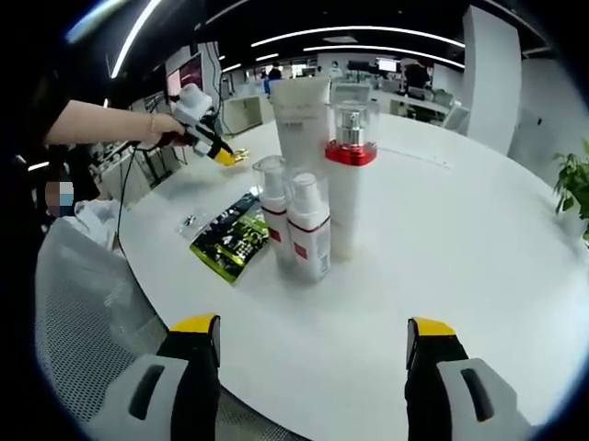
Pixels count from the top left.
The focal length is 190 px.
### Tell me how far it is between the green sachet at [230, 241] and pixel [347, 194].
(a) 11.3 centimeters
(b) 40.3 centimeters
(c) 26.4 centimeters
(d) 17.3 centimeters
d

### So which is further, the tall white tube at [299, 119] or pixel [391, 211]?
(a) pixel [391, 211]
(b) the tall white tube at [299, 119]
a

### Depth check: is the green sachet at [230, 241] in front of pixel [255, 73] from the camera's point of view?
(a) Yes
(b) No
a

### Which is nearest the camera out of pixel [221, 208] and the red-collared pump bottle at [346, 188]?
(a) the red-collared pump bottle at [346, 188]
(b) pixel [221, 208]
a

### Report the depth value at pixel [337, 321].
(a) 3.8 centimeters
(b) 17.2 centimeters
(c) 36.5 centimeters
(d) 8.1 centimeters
b

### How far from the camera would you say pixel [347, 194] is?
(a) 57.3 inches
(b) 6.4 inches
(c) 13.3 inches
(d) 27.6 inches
b

